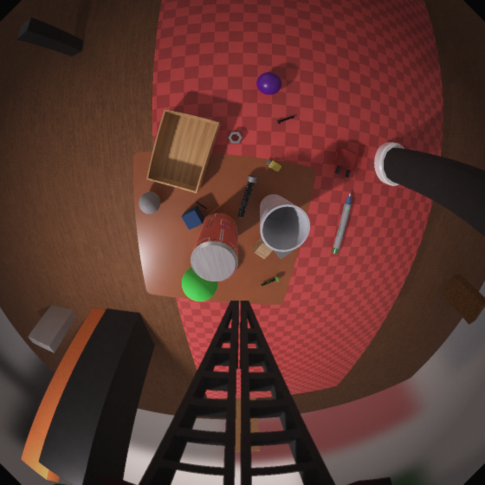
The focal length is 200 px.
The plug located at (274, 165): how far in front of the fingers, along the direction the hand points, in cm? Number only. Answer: 26.8
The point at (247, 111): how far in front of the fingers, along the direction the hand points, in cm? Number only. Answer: 27.4
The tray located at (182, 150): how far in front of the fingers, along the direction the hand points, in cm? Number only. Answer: 26.7
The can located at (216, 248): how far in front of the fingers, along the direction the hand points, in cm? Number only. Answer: 15.1
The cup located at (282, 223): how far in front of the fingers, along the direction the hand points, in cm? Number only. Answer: 24.7
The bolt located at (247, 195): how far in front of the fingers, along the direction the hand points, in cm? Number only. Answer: 26.1
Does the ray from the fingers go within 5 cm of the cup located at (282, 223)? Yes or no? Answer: no
